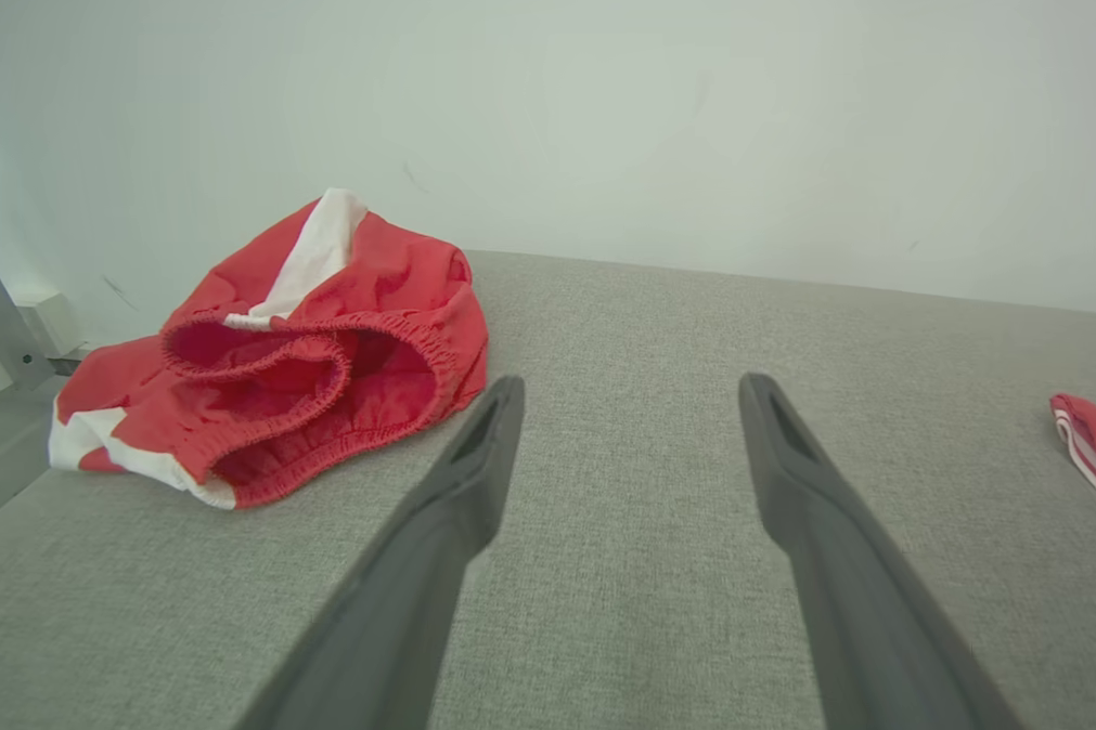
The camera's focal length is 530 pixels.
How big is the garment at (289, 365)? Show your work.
Real size: about 20.3 cm
Edge pixels: (127, 470), (463, 255)
Apparent size = sqrt((463 - 127)^2 + (470 - 255)^2) = 399 px
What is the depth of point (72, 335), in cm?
72.7
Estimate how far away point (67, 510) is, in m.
0.223
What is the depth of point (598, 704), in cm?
16.7
